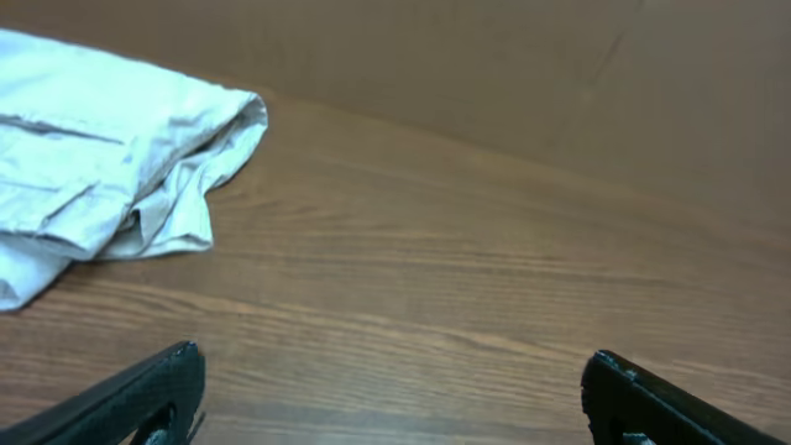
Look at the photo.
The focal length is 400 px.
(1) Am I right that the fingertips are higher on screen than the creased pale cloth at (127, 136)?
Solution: No.
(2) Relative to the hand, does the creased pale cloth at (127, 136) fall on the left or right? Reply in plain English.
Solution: To center on the creased pale cloth at (127, 136), the arm must translate left.
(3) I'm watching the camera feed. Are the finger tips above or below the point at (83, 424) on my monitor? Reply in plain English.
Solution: The finger tips appear above the point at (83, 424) in the camera image.
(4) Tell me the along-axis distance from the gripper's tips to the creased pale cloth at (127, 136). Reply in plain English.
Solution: In the pointing direction, the distance still to close between the jaws and the creased pale cloth at (127, 136) is 223 mm.
